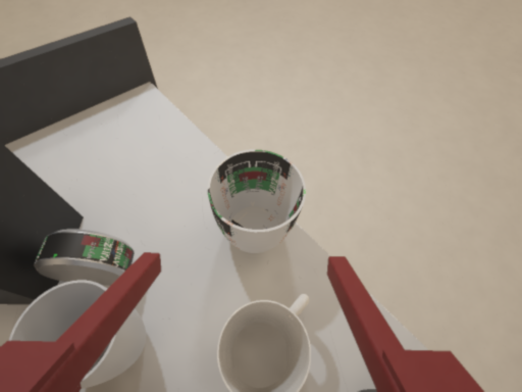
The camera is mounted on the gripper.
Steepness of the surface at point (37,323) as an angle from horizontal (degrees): 89°
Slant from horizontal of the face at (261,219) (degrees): 0°
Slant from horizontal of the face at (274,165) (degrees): 88°
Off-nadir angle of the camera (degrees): 32°
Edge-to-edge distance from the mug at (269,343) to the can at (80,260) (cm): 12.3 centimetres
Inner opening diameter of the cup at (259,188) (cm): 9.5 centimetres
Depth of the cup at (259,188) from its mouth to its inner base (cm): 9.8 centimetres
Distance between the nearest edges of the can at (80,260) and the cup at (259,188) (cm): 9.5 centimetres
